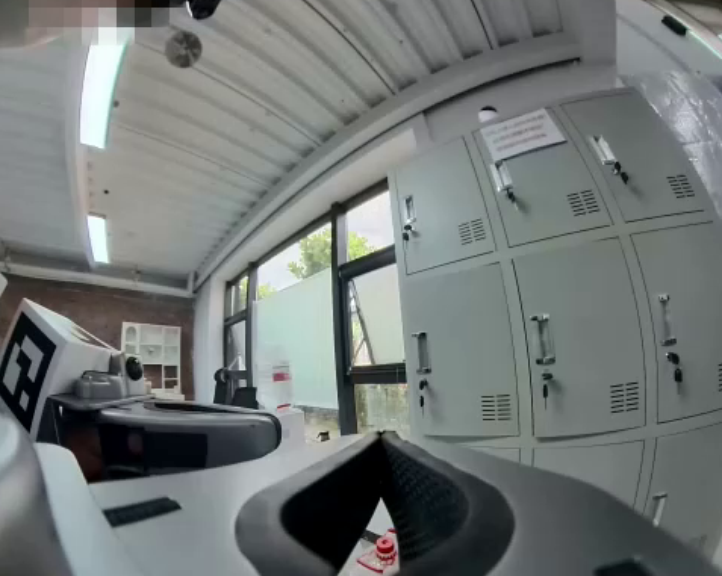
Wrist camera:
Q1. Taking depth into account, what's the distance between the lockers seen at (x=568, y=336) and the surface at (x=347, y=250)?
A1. around 1.72 meters

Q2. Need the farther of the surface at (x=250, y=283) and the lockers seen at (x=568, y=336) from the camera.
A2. the surface at (x=250, y=283)

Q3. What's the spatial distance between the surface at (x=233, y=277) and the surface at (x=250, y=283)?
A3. around 0.73 meters

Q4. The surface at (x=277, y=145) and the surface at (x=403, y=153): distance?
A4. around 1.05 meters

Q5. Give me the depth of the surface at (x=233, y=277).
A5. around 3.45 meters

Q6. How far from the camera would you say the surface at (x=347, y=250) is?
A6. around 1.94 meters

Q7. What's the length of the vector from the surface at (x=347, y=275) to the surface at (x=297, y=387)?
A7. around 1.16 meters

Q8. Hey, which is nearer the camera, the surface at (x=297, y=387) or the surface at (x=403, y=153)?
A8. the surface at (x=403, y=153)

